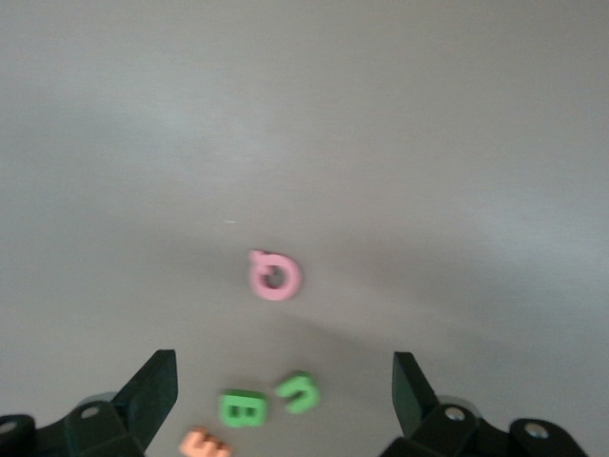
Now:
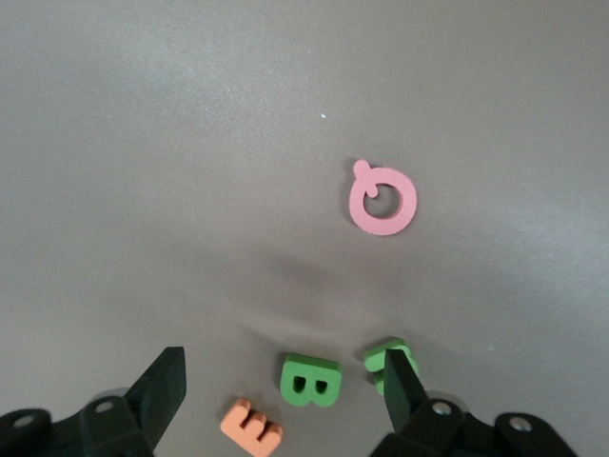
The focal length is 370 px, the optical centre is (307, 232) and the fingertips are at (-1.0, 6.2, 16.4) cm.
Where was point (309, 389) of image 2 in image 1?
[242, 414]
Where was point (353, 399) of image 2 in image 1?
[275, 420]
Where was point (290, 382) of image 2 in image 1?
[228, 410]
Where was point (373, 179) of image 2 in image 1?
[266, 263]
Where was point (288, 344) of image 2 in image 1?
[222, 381]
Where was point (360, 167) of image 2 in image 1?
[256, 256]
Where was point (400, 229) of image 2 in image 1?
[288, 297]
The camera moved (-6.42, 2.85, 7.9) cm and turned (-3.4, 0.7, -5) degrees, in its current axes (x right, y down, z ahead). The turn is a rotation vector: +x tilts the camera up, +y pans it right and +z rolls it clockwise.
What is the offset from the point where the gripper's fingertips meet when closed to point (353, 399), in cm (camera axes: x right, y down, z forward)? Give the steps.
Match in image 1: (275, 420)
Lens distortion: small
Corrected for the turn = (275, 420) rotated by (3.4, -0.7, 5) degrees = (256, 390)
Parallax in x = 256 − 353 = -97 px
Pixels from centre = 256 − 307 = -51 px
Depth = (focal length × move right − pixels from centre × move ahead) / parallax = (370 × (-6.42) − (-51) × 7.9) / (-97) = (-2375.4 − (-402.9)) / (-97) = -1972.5 / (-97) = 20.3 cm
Right of the camera = (x − centre x) × depth / focal length = (353 − 307) × 20.3 / 370 = 2.5 cm
Down from the camera = (y − centre y) × depth / focal length = (399 − 232) × 20.3 / 370 = 9.2 cm
Offset = (right, down, depth) − fingertips = (2.5, 9.2, 20.3) − (-1.0, 6.2, 16.4) = (3.5, 3.0, 3.9) cm
If I closed now, would that point be between the fingertips? no
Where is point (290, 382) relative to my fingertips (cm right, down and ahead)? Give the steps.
Match in image 1: (228, 410)
Lens distortion: small
Corrected for the turn = (228, 410) rotated by (3.4, -0.7, 5) degrees = (211, 377)
Parallax in x = 211 − 290 = -79 px
Pixels from centre = 211 − 307 = -96 px
Depth = (focal length × move right − pixels from centre × move ahead) / parallax = (370 × (-6.42) − (-96) × 7.9) / (-79) = (-2375.4 − (-758.4)) / (-79) = -1617 / (-79) = 20.5 cm
Right of the camera = (x − centre x) × depth / focal length = (290 − 307) × 20.5 / 370 = -0.9 cm
Down from the camera = (y − centre y) × depth / focal length = (382 − 232) × 20.5 / 370 = 8.3 cm
Offset = (right, down, depth) − fingertips = (-0.9, 8.3, 20.5) − (-1.0, 6.2, 16.4) = (0.1, 2.1, 4.1) cm
If I closed now, would that point be between the fingertips? no
